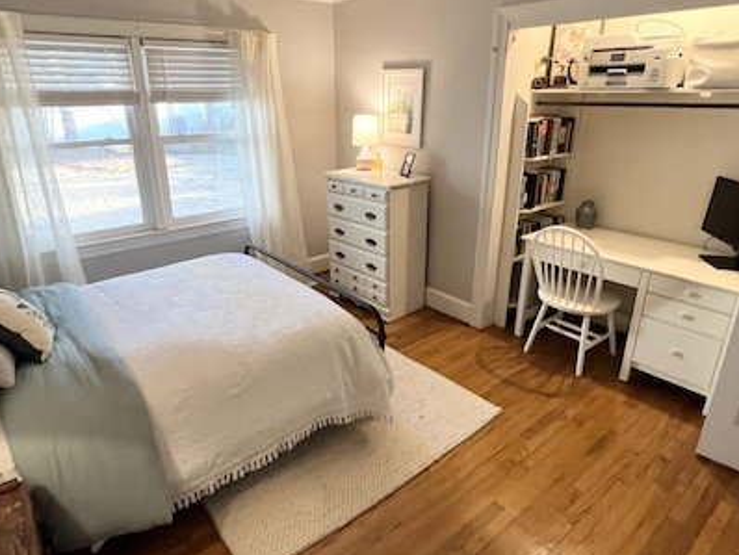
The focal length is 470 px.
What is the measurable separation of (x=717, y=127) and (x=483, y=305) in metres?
1.64

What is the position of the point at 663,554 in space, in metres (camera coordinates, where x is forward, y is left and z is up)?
(1.75, -1.06, -1.00)

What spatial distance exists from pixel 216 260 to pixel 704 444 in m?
2.63

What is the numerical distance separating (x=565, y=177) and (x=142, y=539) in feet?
10.4

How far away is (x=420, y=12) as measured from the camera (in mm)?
3064

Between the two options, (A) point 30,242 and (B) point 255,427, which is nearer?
(B) point 255,427

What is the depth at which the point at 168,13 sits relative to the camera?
9.94ft

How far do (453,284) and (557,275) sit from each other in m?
0.80

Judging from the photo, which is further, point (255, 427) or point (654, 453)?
point (654, 453)

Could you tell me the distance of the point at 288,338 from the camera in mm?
1944

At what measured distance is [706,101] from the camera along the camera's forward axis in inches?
101

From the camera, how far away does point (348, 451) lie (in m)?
2.16

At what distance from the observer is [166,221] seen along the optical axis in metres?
3.41

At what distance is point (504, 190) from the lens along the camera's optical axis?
300 centimetres

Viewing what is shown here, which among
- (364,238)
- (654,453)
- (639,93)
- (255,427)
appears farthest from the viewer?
(364,238)

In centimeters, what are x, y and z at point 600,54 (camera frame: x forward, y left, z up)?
(254, -124, 121)

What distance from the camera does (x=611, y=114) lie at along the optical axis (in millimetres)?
2972

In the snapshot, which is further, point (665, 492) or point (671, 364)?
point (671, 364)

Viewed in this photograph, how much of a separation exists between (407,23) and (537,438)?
8.90 feet

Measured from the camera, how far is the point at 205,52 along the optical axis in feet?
10.6

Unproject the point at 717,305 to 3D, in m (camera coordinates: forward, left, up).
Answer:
(2.29, -1.66, -0.13)

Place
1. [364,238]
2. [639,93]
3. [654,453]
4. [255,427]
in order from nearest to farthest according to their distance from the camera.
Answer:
[255,427]
[654,453]
[639,93]
[364,238]

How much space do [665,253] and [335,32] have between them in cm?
291
